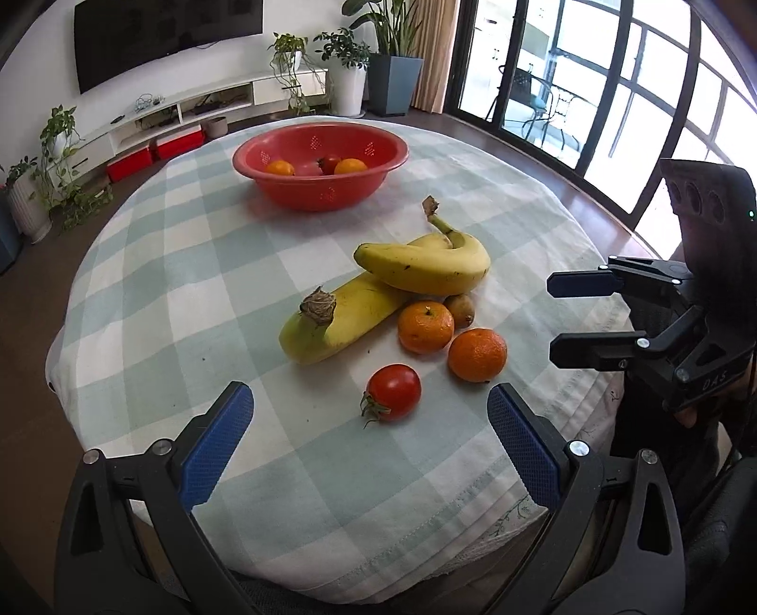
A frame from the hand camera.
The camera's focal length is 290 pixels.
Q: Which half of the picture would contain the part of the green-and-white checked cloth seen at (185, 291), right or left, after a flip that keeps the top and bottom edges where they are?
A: Right
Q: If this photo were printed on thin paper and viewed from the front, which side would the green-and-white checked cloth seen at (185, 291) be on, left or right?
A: Left
